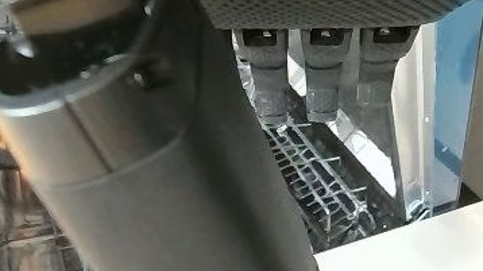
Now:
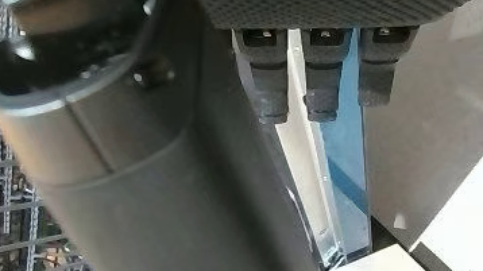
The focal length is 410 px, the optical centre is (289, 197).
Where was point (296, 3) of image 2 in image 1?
on the gripper
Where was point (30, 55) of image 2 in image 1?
on the gripper
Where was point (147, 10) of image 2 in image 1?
on the gripper
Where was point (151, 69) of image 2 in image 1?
on the gripper
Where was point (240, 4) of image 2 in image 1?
on the gripper
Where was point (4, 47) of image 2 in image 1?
on the gripper
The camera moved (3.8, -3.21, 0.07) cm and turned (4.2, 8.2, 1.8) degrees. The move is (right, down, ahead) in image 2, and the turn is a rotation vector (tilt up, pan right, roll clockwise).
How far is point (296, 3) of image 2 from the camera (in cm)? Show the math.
Match in image 1: it moves with the camera, so can't triangulate
Depth: about 7.5 cm
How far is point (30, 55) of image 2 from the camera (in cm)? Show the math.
Match in image 1: it moves with the camera, so can't triangulate
Depth: about 5.7 cm
